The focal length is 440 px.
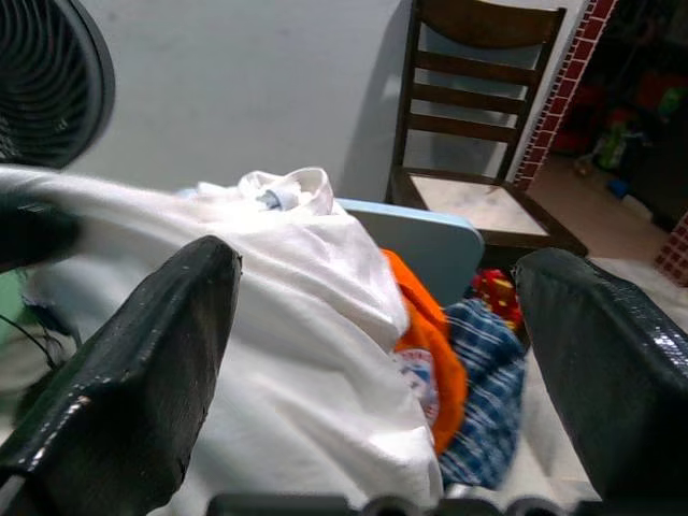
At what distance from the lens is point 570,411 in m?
0.083

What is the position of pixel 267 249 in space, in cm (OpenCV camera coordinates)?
(-4.2, -0.2, 24.2)

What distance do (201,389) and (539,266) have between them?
0.073m

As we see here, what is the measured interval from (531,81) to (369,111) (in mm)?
433

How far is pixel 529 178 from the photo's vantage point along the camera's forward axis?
4.344 feet

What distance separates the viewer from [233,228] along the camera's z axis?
0.247 m

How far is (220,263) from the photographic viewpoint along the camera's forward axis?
0.089 m

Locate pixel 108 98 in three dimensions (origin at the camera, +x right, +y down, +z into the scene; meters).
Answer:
(-0.289, -0.192, 0.535)

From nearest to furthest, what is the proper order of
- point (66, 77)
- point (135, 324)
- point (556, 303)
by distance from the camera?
point (135, 324), point (556, 303), point (66, 77)

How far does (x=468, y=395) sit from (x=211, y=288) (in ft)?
1.058

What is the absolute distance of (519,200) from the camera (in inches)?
43.89

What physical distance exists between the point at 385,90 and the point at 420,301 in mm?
925

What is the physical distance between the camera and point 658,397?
60mm

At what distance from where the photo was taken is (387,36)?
1094mm

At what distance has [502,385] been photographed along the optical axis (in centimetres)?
36.0

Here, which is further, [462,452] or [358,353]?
[462,452]

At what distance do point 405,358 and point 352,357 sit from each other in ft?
0.363

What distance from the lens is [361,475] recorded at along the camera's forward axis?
0.205m

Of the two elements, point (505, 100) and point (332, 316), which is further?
point (505, 100)

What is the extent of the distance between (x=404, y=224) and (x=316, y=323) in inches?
11.60

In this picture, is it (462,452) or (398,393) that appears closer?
(398,393)

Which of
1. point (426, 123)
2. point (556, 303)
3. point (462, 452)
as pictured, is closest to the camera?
point (556, 303)

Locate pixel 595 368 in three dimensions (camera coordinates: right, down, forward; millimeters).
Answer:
(43, 19, 74)
